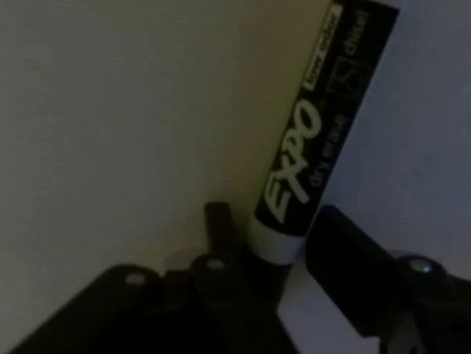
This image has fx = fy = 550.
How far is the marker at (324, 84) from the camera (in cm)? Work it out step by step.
Physical size ≈ 1.6 cm
Opposite edges: (304, 75), (361, 100)
Apparent size = √((361 - 304)² + (100 - 75)²) = 62 px
Distance from the camera = focal length · physical size / apparent size = 550 · 1.6 / 62 = 14.2 cm
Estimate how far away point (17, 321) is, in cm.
19.0
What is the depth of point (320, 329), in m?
0.183
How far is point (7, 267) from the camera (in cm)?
18.2
